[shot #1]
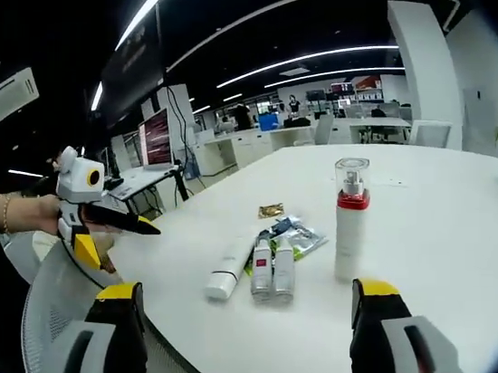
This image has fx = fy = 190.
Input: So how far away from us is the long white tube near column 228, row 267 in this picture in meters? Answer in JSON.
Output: {"value_m": 0.28}
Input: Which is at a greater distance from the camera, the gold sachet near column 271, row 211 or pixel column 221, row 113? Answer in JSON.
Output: {"value": "pixel column 221, row 113"}
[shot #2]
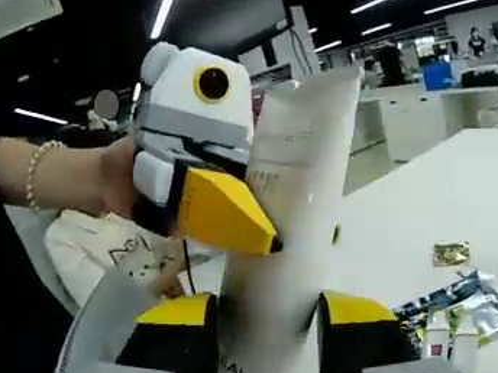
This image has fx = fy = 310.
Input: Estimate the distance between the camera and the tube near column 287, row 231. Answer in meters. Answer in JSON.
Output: {"value_m": 0.10}
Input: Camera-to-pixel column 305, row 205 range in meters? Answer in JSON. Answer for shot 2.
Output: {"value_m": 0.10}
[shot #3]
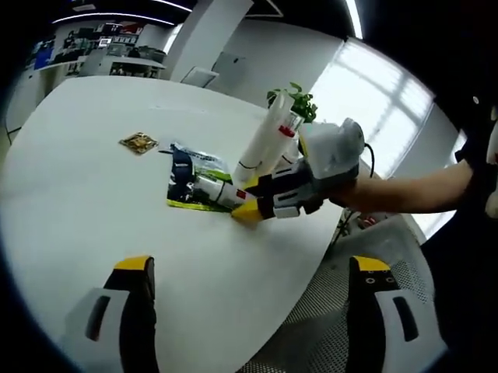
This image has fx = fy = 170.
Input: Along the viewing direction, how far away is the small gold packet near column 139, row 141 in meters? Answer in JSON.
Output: {"value_m": 0.26}
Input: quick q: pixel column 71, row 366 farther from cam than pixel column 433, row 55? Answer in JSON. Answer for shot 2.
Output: {"value": false}
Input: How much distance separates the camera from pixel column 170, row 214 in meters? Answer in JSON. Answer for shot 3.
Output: {"value_m": 0.20}
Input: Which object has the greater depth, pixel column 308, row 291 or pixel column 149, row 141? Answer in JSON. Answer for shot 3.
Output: {"value": "pixel column 149, row 141"}
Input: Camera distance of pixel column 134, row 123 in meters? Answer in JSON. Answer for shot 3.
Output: {"value_m": 0.30}
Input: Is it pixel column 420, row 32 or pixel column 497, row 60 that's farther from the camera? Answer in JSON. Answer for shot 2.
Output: {"value": "pixel column 420, row 32"}
